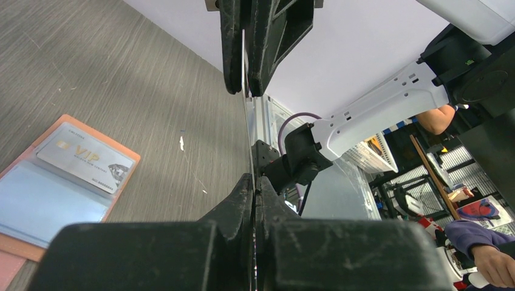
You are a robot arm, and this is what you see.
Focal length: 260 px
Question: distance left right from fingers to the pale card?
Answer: left 7.8 inches

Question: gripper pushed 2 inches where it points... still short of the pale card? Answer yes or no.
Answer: yes

